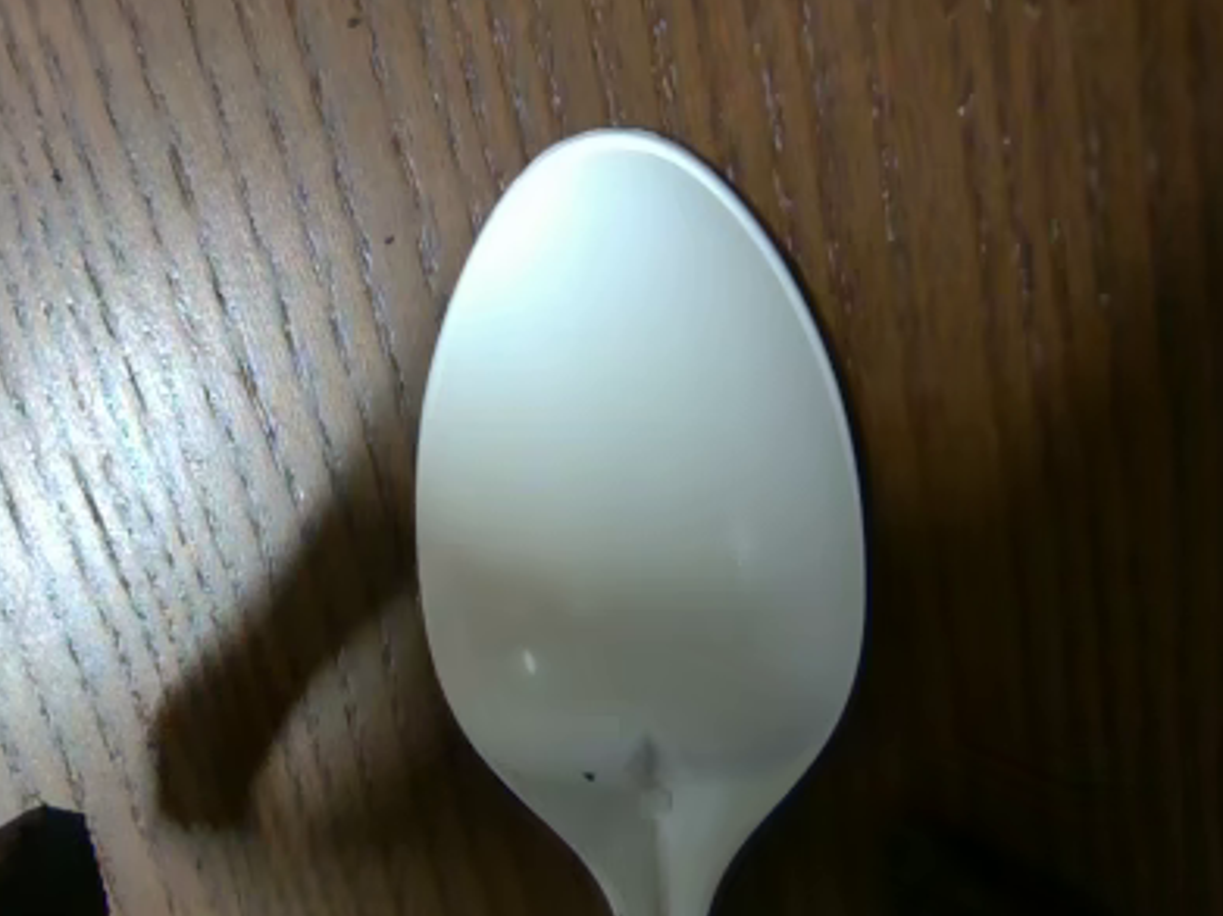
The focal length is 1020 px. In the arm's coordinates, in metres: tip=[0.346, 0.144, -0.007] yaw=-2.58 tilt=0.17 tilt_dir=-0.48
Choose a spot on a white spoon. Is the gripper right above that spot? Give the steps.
White spoon: at (642, 583)
Spot straight below the gripper: (475, 831)
Gap right in the image ≈ 0.015 m
Gap up in the image ≈ 0.027 m
Image right, in the arm's axes = (cos(yaw), sin(yaw)) = (cos(-2.58), sin(-2.58)) = (-0.846, -0.533)
Image up, in the arm's axes = (-sin(yaw), cos(yaw)) = (0.533, -0.846)
Move = gap right · image right + gap up · image up = 0.015 · (-0.846, -0.533) + 0.027 · (0.533, -0.846) = (0.002, -0.031) m
New position = tip + move = (0.346, 0.144) + (0.002, -0.031) = (0.348, 0.113) m
Distance to move = √(0.002² + (-0.031)²) = 0.031 m
Lined up (within 0.02 m)? 0.031 ≥ 0.02, so no
